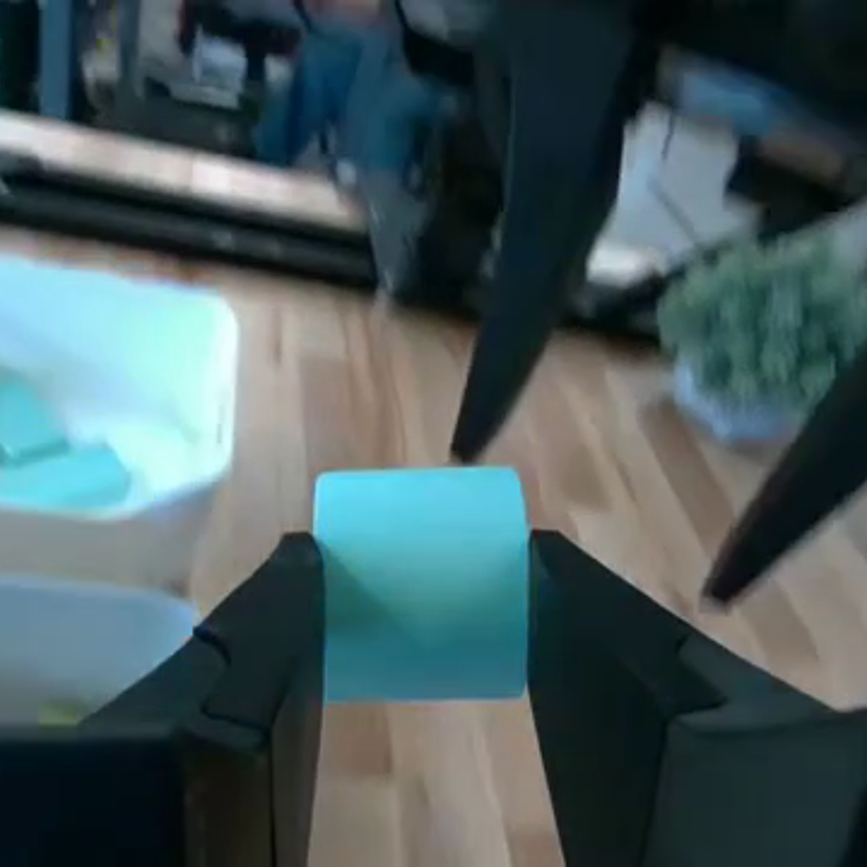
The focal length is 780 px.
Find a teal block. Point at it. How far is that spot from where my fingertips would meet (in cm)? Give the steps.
Where the fingertips would meet: pixel (424, 577), depth ≈ 11.0 cm
Teal block: pixel (417, 586), depth ≈ 10.7 cm
Forward = object depth - fingertip depth = 10.7 - 11.0 = -0.3 cm
Right of the fingertips ≈ -0.1 cm
Down from the fingertips ≈ 0.1 cm
Straight-line distance = √(forward² + right² + down²) = √((-0.3)² + (-0.1)² + 0.1²) = 0.3 cm
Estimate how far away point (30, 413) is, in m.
0.398
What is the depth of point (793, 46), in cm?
12.8
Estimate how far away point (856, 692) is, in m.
0.428
